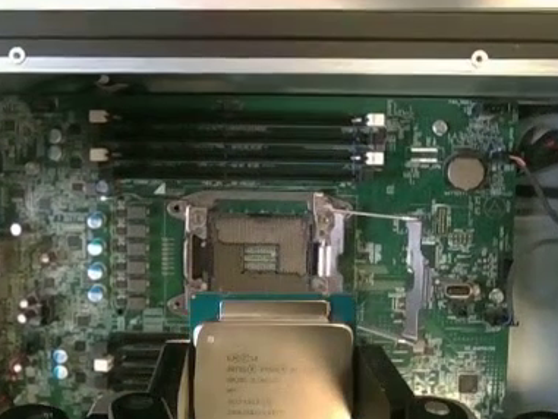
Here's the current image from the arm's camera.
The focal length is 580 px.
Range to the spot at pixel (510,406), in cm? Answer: Its depth is about 35.6 cm.
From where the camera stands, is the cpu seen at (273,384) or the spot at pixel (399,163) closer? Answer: That's the cpu seen at (273,384).
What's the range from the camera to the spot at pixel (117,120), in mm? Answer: It's 313 mm away.
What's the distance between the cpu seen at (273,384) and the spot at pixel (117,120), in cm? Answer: That's roughly 21.4 cm.
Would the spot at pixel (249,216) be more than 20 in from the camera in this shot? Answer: no
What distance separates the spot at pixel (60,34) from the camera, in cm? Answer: Its depth is about 16.7 cm.
